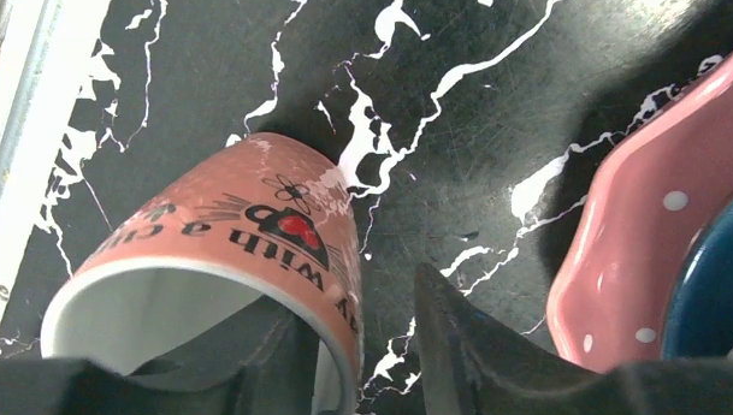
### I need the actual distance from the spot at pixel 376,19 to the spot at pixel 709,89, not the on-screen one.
0.090 metres

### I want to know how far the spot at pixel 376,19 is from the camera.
0.156 metres

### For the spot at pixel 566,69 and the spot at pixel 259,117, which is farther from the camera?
the spot at pixel 259,117

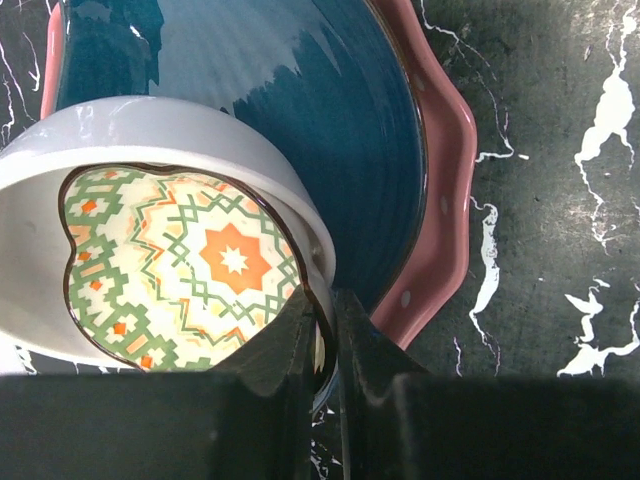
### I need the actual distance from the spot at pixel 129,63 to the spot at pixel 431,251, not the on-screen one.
0.128 metres

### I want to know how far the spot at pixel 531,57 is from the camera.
0.139 metres

